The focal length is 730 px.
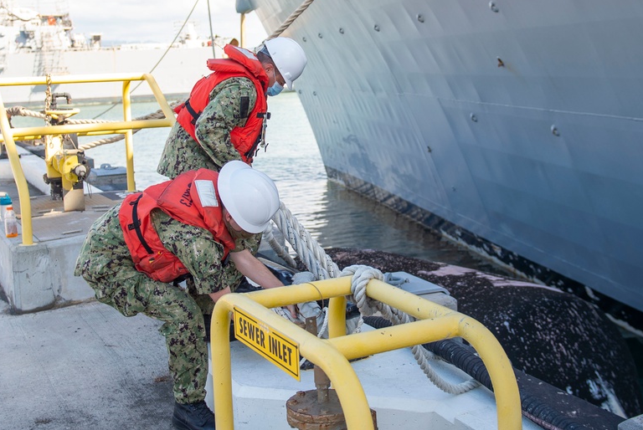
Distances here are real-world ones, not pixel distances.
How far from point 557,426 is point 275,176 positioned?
599 inches

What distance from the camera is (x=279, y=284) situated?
300 cm

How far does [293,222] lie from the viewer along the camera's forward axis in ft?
12.3

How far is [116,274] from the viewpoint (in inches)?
122

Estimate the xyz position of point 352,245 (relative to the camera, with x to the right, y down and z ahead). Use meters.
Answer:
(0.46, 0.45, 10.84)

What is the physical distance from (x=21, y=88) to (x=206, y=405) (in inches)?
1965

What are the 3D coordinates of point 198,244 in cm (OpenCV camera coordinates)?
(-48, 12, 284)

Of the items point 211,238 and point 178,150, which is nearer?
point 211,238

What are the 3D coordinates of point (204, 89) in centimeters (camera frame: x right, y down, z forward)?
(-62, -67, 385)

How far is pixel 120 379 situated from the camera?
12.1 ft

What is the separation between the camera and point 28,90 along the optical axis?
46643 millimetres

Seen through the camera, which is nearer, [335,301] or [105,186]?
[335,301]

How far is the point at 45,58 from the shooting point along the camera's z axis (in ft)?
147

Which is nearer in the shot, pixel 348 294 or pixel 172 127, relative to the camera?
pixel 348 294

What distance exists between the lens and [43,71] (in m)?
45.5

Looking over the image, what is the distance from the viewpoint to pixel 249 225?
9.16ft

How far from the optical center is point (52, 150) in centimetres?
609

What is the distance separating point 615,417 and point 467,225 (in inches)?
220

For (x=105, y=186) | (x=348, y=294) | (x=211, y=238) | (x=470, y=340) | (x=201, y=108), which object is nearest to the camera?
(x=470, y=340)

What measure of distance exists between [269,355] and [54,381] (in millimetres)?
2251

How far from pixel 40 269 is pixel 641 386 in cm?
460

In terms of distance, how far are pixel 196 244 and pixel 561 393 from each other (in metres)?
1.73

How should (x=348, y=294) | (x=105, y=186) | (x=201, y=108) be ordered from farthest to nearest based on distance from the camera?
(x=105, y=186) > (x=201, y=108) > (x=348, y=294)
